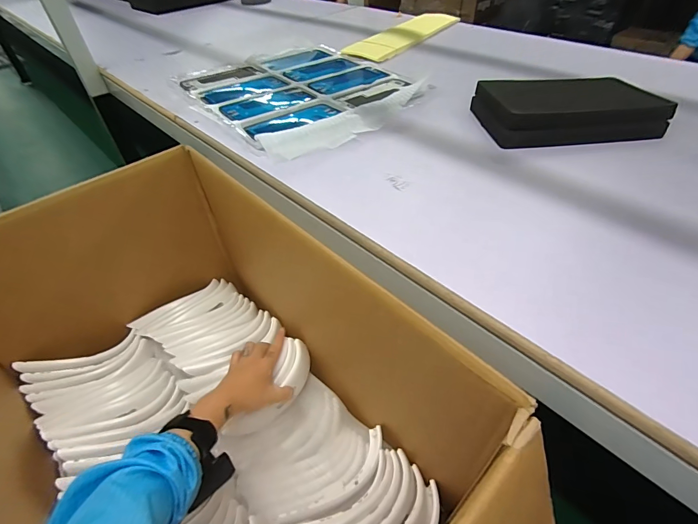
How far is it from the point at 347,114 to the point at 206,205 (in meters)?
0.310

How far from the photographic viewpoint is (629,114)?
0.518m

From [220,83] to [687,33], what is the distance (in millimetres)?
2073

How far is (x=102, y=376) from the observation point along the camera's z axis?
0.625 meters

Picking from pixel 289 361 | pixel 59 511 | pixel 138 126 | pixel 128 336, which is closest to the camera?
pixel 59 511

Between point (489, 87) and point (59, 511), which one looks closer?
point (59, 511)

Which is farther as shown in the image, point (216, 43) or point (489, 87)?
point (216, 43)

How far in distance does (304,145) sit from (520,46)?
72.2cm

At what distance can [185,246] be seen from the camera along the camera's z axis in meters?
0.708

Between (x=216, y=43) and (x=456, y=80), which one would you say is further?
(x=216, y=43)

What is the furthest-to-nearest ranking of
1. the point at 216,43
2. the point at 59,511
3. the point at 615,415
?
the point at 216,43, the point at 59,511, the point at 615,415

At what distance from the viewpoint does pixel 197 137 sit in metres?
0.597

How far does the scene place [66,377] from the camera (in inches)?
24.17

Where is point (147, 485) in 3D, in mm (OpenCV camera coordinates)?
(-187, 207, 337)

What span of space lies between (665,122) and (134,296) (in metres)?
0.921

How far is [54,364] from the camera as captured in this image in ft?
2.035

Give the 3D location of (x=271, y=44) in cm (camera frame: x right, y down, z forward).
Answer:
(-25.6, -71.8, 120.3)

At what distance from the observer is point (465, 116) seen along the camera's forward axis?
614 mm

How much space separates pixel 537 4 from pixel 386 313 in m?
1.441

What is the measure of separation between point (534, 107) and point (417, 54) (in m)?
0.441

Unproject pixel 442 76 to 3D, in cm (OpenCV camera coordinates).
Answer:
(18.2, -36.1, 70.8)

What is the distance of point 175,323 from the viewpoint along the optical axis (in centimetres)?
68.7

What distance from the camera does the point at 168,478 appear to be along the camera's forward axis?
0.358 m
